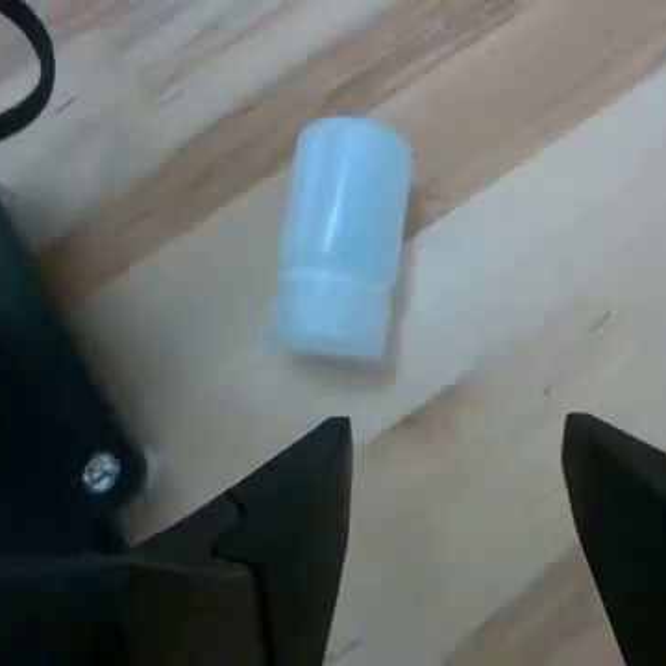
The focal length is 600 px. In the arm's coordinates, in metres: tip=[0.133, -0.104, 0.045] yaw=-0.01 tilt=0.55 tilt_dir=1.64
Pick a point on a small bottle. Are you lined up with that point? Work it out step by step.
Small bottle: at (352, 163)
Spot straight below the gripper: (447, 451)
Error right in the picture ≈ -0.026 m
Error up in the picture ≈ 0.078 m
Picture right, in the arm's axes = (cos(yaw), sin(yaw)) = (cos(-0.01), sin(-0.01)) = (1.000, -0.010)
Picture up, in the arm's axes = (-sin(yaw), cos(yaw)) = (0.010, 1.000)
Move = error right · picture right + error up · picture up = -0.026 · (1.000, -0.010) + 0.078 · (0.010, 1.000) = (-0.025, 0.078) m
New position = tip + move = (0.133, -0.104) + (-0.025, 0.078) = (0.108, -0.026) m
Length of the move = √((-0.025)² + 0.078²) = 0.082 m
Lined up (within 0.02 m)? 0.082 ≥ 0.02, so no
